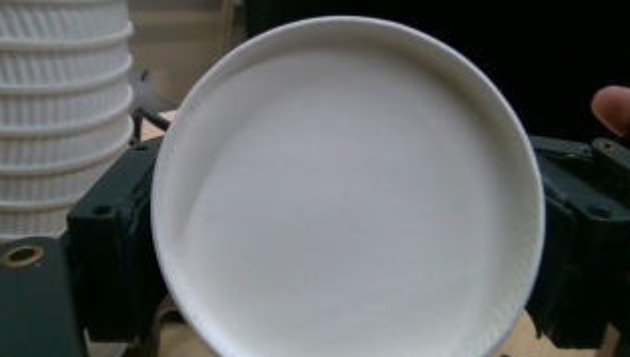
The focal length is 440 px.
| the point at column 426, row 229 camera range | 3.3in |
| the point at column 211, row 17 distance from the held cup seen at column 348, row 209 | 75.2in |
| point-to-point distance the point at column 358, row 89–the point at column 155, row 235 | 1.8in |
